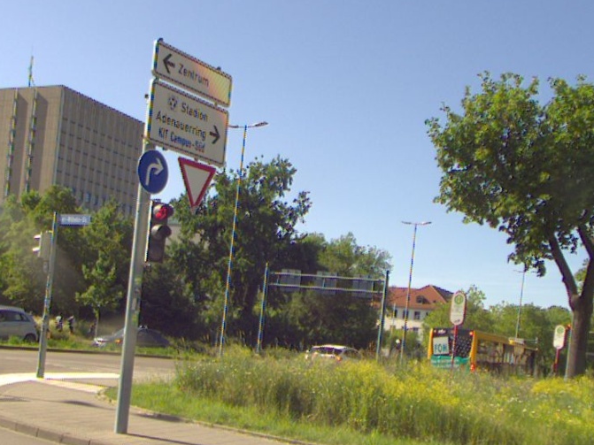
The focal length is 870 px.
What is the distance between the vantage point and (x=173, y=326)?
77705mm

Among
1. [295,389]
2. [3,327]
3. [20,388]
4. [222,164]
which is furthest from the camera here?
[3,327]

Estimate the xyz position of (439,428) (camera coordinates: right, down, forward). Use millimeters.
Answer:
(2220, 3099, 13564)

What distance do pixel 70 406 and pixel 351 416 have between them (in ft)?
15.6

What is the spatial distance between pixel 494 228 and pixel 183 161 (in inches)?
626

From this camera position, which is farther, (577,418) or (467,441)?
(577,418)

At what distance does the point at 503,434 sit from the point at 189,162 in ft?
20.0

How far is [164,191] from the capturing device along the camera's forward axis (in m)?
12.3

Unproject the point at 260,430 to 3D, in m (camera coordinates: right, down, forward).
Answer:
(-0.56, 3.09, 13.27)

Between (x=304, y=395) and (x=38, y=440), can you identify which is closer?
(x=38, y=440)

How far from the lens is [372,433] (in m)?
13.9

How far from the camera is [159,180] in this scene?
482 inches

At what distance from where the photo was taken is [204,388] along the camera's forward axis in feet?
52.3

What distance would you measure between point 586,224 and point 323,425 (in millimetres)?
15679

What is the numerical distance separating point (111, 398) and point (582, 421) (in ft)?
26.6

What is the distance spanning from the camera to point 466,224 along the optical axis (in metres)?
29.5

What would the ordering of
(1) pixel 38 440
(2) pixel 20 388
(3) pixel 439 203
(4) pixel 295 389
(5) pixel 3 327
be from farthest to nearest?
1. (5) pixel 3 327
2. (3) pixel 439 203
3. (2) pixel 20 388
4. (4) pixel 295 389
5. (1) pixel 38 440

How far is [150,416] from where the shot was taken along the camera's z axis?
14118 mm

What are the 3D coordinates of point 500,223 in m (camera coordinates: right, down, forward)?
(5.91, 0.09, 26.54)

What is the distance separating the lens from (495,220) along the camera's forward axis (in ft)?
93.7

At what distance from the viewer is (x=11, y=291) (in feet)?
218

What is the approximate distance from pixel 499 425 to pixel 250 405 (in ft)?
13.8

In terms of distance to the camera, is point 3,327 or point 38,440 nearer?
point 38,440
